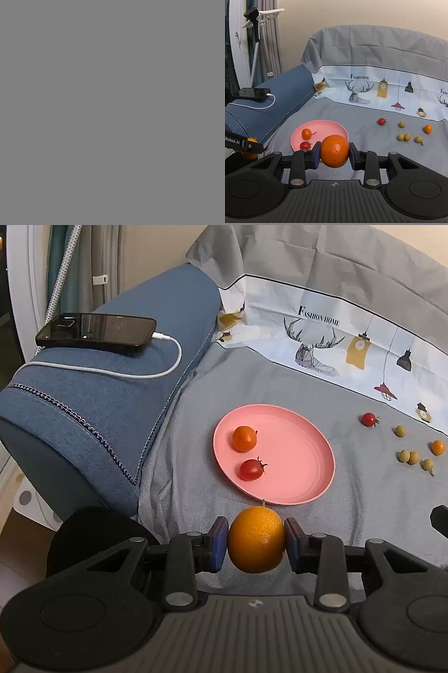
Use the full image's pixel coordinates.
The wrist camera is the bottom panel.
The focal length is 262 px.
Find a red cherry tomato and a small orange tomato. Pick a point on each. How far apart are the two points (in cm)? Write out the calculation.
Red cherry tomato: pixel (251, 469), depth ≈ 37.2 cm
Small orange tomato: pixel (244, 438), depth ≈ 39.6 cm
Difference across the image ≈ 4.7 cm
Depth difference = 39.6 - 37.2 = 2.4 cm
Distance = sqrt(difference across the image^2 + depth difference^2) = sqrt(4.7^2 + 2.4^2) = 5.3 cm
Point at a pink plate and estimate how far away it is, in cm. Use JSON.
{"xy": [300, 468], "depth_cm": 42.1}
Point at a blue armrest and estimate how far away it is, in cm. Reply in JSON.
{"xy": [89, 408], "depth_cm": 21.8}
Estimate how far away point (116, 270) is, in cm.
68.9
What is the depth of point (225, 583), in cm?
29.8
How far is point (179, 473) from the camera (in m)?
0.347
